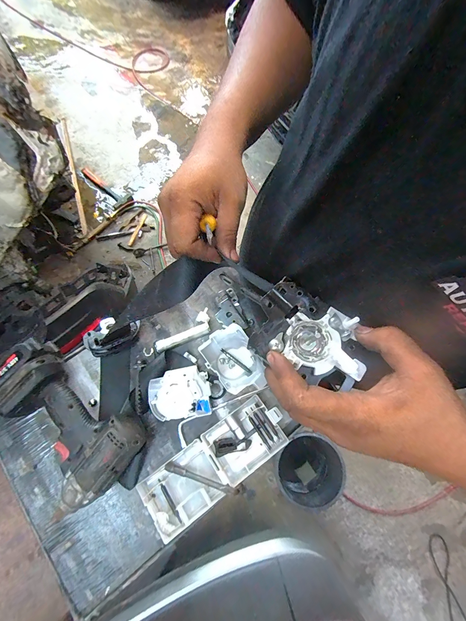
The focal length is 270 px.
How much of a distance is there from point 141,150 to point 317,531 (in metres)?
2.252

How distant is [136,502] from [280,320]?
36.5 centimetres

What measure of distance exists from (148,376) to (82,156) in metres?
1.755

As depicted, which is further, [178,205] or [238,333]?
[238,333]

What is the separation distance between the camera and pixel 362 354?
0.797 ft

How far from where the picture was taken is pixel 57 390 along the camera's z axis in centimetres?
38.8

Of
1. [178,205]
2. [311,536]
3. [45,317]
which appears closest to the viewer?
[178,205]

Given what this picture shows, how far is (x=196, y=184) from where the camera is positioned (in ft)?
0.824

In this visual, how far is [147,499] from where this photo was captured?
387 millimetres

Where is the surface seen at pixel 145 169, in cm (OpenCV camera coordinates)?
(-54.5, -87.6, 165.1)

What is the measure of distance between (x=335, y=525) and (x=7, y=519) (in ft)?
4.680

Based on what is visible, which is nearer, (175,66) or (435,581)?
(435,581)

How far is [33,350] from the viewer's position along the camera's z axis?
0.381 meters

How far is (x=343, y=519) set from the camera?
114.2cm

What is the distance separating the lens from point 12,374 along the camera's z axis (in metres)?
0.370

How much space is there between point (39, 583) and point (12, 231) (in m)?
1.471

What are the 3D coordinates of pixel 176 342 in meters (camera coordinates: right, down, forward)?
(-0.095, 0.054, 0.450)

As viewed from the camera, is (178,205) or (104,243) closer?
(178,205)

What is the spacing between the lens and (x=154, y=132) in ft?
5.875

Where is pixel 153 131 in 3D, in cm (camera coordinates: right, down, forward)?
(-53.7, -120.5, 179.4)

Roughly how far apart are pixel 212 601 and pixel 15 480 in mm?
1096

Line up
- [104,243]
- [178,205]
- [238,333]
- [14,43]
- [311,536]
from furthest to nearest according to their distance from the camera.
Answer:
[14,43], [104,243], [311,536], [238,333], [178,205]

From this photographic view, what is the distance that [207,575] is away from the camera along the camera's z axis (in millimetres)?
755
